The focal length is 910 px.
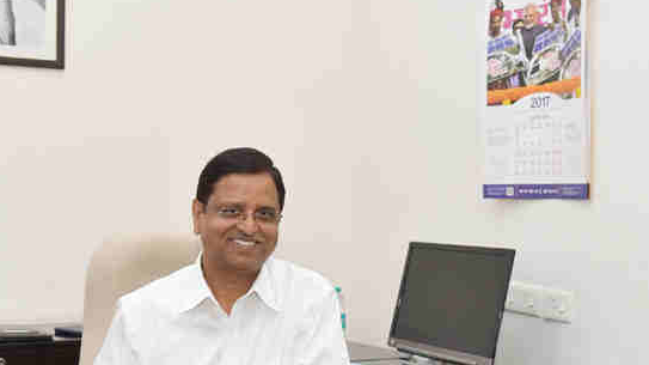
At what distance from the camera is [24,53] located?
2864 mm

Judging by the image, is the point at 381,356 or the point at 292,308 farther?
the point at 381,356

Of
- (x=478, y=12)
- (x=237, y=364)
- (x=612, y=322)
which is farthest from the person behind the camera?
(x=478, y=12)

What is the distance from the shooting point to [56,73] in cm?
292

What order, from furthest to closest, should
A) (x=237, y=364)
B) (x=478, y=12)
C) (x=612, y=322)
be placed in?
(x=478, y=12) → (x=612, y=322) → (x=237, y=364)

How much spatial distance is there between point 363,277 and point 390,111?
0.62 meters

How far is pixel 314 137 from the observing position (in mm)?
3371

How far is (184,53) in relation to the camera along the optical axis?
3.13 meters

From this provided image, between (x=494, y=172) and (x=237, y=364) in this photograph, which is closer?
(x=237, y=364)

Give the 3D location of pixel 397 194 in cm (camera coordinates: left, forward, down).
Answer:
(-25, 317, 4)

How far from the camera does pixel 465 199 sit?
9.31ft

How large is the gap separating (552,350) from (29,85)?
1.78 metres

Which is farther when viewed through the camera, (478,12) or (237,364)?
(478,12)

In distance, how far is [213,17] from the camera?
3.18 m

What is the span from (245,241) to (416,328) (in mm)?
1067

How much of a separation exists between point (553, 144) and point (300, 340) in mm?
1076

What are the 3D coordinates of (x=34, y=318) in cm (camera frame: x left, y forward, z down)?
(92, 287, 43)

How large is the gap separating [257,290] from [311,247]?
1581mm

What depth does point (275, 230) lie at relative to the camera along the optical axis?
1.82 metres

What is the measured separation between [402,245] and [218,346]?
151 centimetres

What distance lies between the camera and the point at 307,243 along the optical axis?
3348 mm

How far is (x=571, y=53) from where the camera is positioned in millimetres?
2451

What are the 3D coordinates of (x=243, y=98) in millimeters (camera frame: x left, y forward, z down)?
(289, 3231, -298)
